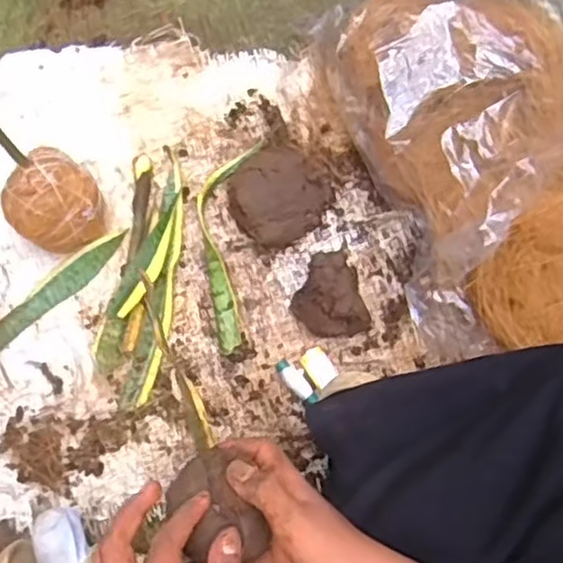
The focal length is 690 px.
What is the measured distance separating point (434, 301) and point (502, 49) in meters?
0.258

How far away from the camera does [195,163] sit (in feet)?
2.605

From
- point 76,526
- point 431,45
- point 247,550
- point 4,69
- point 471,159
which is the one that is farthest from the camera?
point 4,69

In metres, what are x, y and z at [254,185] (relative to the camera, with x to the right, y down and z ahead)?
(-0.028, -0.102, 0.736)

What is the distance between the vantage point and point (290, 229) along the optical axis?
2.452 ft

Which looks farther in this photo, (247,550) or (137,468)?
(137,468)

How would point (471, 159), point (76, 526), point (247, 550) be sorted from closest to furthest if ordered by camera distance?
1. point (247, 550)
2. point (76, 526)
3. point (471, 159)

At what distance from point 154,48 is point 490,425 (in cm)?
58.8

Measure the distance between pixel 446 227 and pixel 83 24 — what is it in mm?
517

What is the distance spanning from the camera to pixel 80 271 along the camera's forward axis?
2.420 ft

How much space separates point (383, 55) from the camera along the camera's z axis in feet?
2.376

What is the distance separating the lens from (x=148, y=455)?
0.685 metres

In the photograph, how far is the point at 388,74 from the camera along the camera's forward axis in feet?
2.346

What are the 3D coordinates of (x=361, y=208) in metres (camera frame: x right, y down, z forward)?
(0.091, -0.083, 0.783)

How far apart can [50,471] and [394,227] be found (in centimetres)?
44.1

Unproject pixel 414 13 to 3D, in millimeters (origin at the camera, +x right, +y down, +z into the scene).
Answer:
(139, -279, 729)

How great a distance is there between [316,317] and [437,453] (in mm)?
208

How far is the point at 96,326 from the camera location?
0.723 meters

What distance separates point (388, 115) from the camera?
28.30 inches

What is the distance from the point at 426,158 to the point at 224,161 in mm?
231

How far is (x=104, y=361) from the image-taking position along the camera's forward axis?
0.709 m

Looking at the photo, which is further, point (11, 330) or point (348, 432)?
point (11, 330)

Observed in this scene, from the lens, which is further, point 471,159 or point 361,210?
point 361,210
